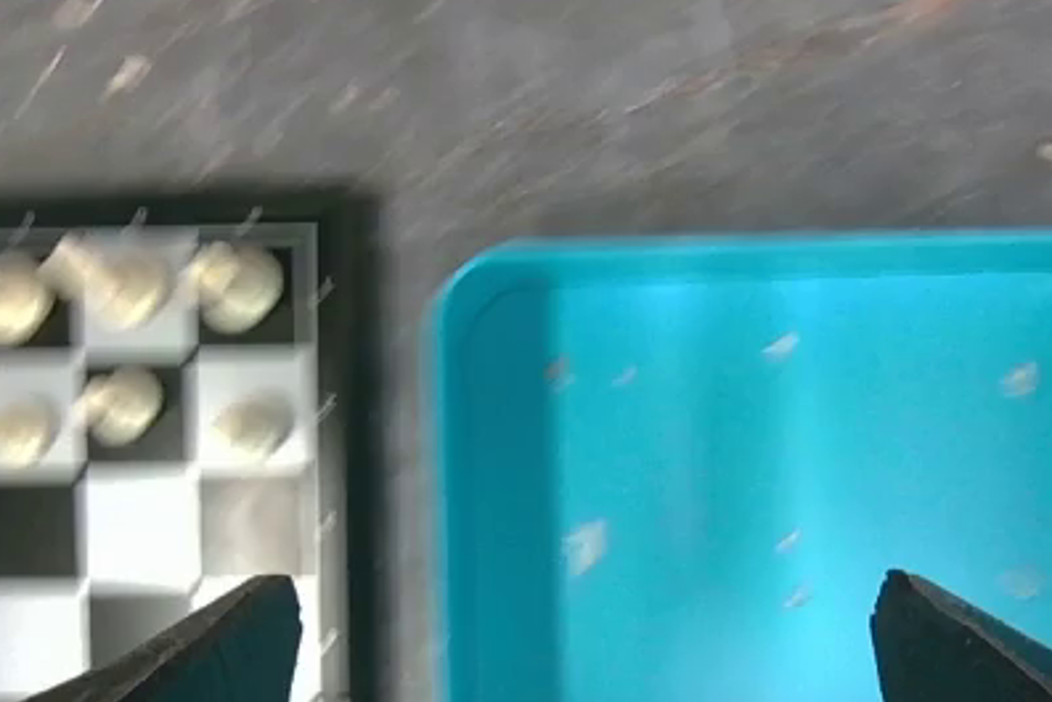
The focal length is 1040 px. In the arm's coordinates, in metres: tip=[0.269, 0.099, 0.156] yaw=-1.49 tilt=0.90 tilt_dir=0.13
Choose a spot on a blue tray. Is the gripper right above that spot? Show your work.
Blue tray: pixel (698, 435)
Spot straight below the gripper: (612, 545)
Gap right in the image ≈ 0.025 m
Gap up in the image ≈ 0.030 m
Image right, in the arm's axes = (cos(yaw), sin(yaw)) = (cos(-1.49), sin(-1.49)) = (0.081, -0.997)
Image up, in the arm's axes = (-sin(yaw), cos(yaw)) = (0.997, 0.081)
Move = gap right × image right + gap up × image up = 0.025 × (0.081, -0.997) + 0.030 × (0.997, 0.081) = (0.032, -0.022) m
Goal = tip + move = (0.269, 0.099) + (0.032, -0.022) = (0.301, 0.077) m
Distance to move = √(0.032² + (-0.022)²) = 0.039 m
Lined up (within 0.02 m)? 0.039 ≥ 0.02, so no
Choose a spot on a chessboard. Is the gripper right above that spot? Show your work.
Chessboard: pixel (46, 422)
Spot straight below the gripper: (612, 545)
Gap right in the image ≈ -0.153 m
Gap up in the image ≈ 0.034 m
Image right, in the arm's axes = (cos(yaw), sin(yaw)) = (cos(-1.49), sin(-1.49)) = (0.081, -0.997)
Image up, in the arm's axes = (-sin(yaw), cos(yaw)) = (0.997, 0.081)
Move = gap right × image right + gap up × image up = -0.153 × (0.081, -0.997) + 0.034 × (0.997, 0.081) = (0.022, 0.155) m
Goal = tip + move = (0.269, 0.099) + (0.022, 0.155) = (0.291, 0.254) m
Distance to move = √(0.022² + 0.155²) = 0.157 m
Lined up (within 0.02 m)? 0.157 ≥ 0.02, so no
